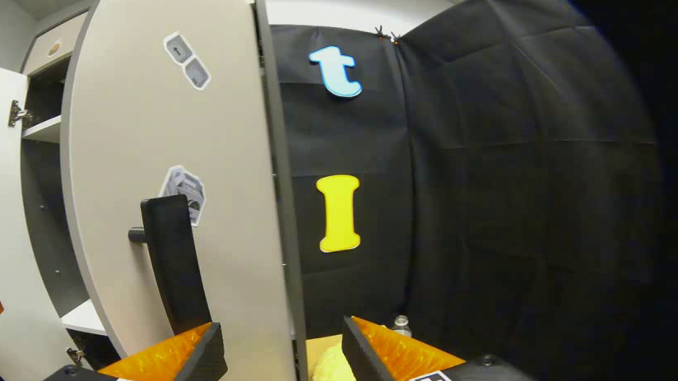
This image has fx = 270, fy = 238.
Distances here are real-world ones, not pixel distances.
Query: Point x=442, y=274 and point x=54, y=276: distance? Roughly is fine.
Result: Approximately 1254 millimeters.
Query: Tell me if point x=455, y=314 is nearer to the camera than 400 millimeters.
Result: no
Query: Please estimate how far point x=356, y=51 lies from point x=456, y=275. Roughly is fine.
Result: Close to 1144 millimeters.
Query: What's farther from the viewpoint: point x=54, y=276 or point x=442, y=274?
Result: It would be point x=442, y=274.
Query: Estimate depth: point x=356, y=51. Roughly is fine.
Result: I'd estimate 1063 millimeters.
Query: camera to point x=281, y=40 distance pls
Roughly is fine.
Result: That's 949 millimeters.
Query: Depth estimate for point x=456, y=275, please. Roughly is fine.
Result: Close to 920 millimeters.
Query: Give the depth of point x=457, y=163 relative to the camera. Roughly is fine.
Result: Close to 927 millimeters.
